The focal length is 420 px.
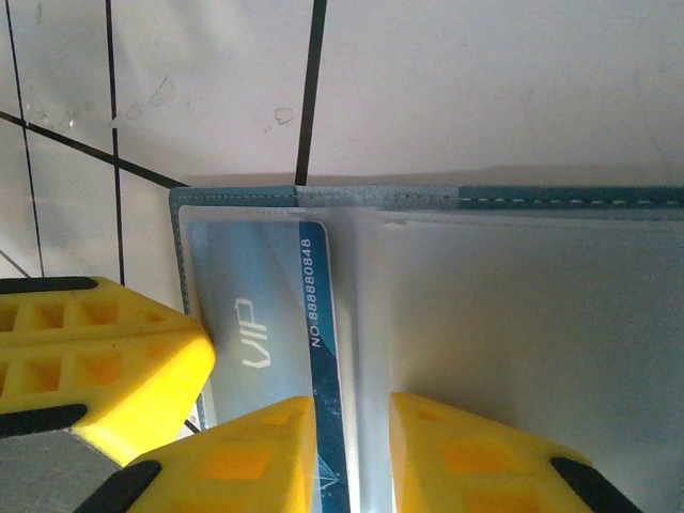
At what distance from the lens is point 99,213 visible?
0.187 meters

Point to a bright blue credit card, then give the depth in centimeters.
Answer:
[258,310], 11.7 centimeters

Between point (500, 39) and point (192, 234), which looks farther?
point (192, 234)

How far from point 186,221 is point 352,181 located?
6.3 cm

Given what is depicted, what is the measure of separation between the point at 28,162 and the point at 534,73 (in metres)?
0.260

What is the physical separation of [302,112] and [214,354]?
0.252 ft

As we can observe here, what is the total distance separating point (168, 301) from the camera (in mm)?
165

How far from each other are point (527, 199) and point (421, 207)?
0.022m

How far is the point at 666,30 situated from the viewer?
60 millimetres

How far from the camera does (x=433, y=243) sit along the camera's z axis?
0.090m

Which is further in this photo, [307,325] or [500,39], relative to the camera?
[307,325]

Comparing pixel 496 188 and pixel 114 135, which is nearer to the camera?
pixel 496 188

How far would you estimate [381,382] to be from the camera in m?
0.103

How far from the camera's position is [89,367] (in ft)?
0.356

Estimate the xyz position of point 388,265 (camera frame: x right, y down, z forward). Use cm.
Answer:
(1.1, 0.1, 9.6)

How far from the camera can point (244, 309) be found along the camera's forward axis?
0.120 metres

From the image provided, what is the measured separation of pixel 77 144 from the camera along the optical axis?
187mm

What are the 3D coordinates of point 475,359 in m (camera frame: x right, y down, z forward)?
(0.028, 0.021, 0.088)
